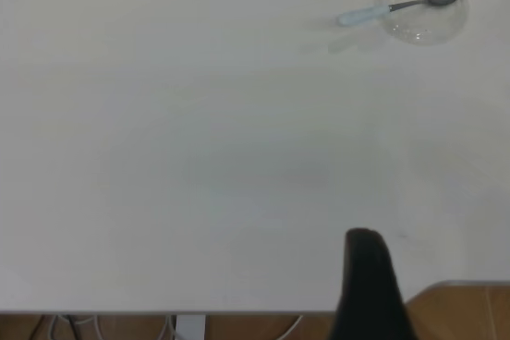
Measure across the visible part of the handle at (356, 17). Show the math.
Physical span ≈ 5.3 cm
Edge pixels: (338, 22), (389, 9)
Apparent span = sqrt((389 - 338)^2 + (22 - 9)^2) = 53 px
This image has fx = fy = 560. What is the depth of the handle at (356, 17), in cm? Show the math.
Distance = focal length * physical span / apparent span = 560 * 5.3 / 53 = 56.0 cm
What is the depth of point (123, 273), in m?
0.466
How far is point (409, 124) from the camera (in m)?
0.513
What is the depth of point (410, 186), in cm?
48.8
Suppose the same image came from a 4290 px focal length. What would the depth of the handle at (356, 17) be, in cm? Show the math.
Distance = focal length * physical span / apparent span = 4290 * 5.3 / 53 = 429.0 cm
